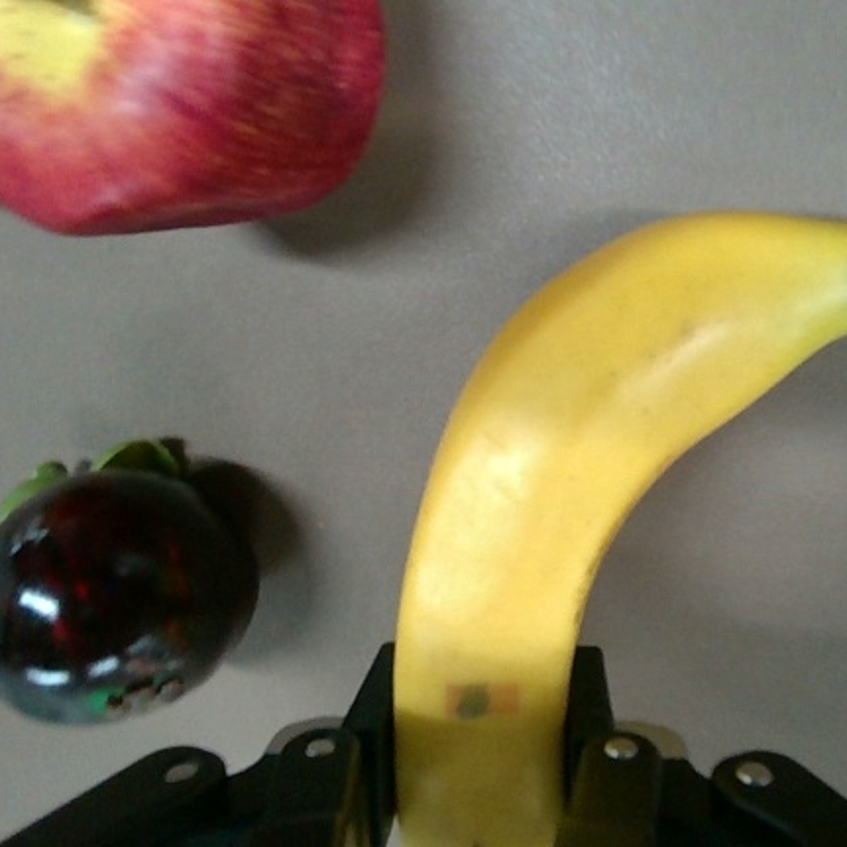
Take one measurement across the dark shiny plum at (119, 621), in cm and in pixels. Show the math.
Real span ≈ 5.5 cm
Edges: (33, 496), (173, 700)
Span in pixels = √((173 − 33)² + (700 − 496)²) = 247 px
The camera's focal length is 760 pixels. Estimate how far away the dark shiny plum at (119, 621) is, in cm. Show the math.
Distance = focal length × real span ÷ span in pixels = 760 × 5.5 ÷ 247 = 16.9 cm
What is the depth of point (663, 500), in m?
0.171
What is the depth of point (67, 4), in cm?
10.6
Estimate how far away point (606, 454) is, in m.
0.124
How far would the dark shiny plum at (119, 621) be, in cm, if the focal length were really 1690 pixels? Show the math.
Distance = focal length × real span ÷ span in pixels = 1690 × 5.5 ÷ 247 = 37.6 cm
